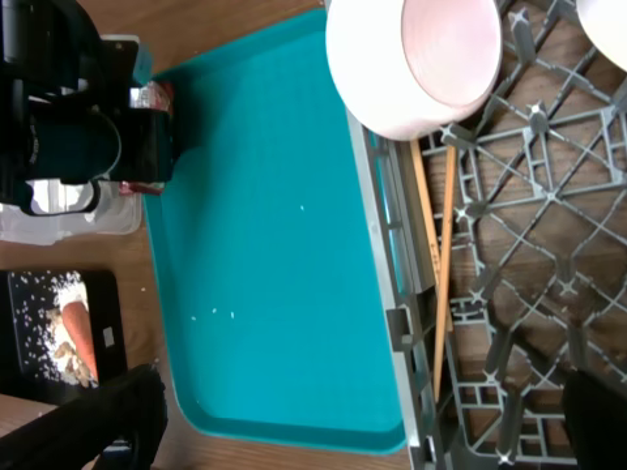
The teal tray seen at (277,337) is to the right of the end effector, true? Write 1 for yes and 0 for no. Answer: 0
need to line up on the white bowl seen at (413,47), how much each way
[centimetres] Positive means right and up. Answer: [2.6, 6.7]
How far should the end effector advance along its axis to be level with the teal tray? [centimetres] Answer: 28.6
